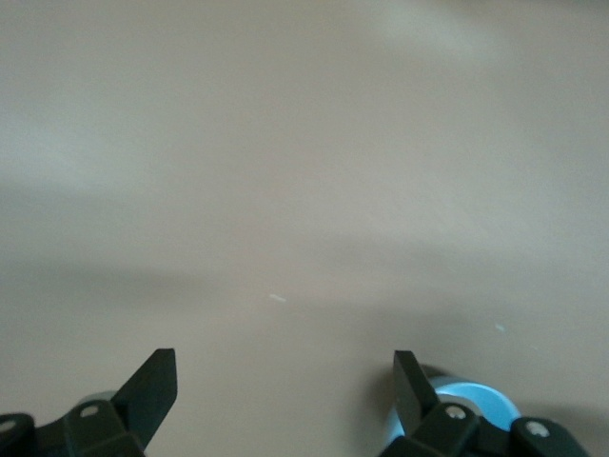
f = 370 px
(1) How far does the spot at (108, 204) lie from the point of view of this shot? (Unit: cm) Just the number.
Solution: 33.0
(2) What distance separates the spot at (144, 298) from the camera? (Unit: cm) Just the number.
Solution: 33.9
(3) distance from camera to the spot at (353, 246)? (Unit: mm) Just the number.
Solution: 365
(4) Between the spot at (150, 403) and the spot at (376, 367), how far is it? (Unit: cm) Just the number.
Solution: 28.9
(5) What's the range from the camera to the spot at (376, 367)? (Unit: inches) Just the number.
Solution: 14.8
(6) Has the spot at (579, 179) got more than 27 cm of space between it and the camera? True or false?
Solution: true
